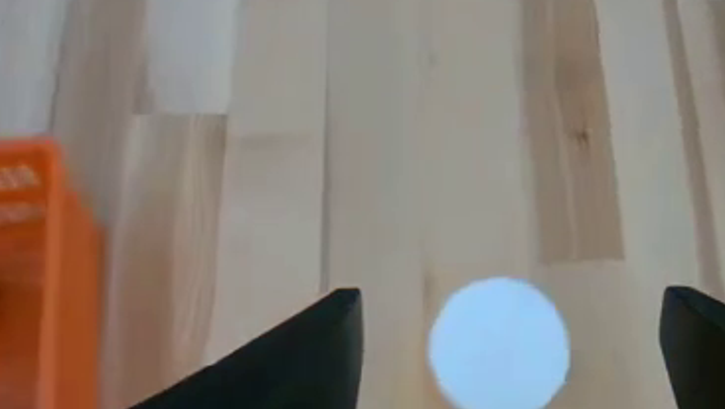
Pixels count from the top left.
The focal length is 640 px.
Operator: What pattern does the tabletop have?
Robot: It has wood grain in planks of differing light and darker brown tones.
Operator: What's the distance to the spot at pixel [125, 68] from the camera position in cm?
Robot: About 31.7 cm.
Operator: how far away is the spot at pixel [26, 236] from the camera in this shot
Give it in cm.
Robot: About 29.1 cm.
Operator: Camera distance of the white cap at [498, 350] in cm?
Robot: About 19.8 cm.
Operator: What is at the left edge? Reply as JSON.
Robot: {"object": "orange plastic bin or crate"}
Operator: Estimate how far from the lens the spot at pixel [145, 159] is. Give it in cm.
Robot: About 30.1 cm.
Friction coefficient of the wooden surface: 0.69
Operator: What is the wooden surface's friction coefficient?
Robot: It is 0.69.
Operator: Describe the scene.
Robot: A wrist or gripper camera looks down at a wooden surface made of joined planks. A round, pale bluish-white object sits between two black gripper fingers near the bottom. Part of an orange plastic container shows at the left edge.
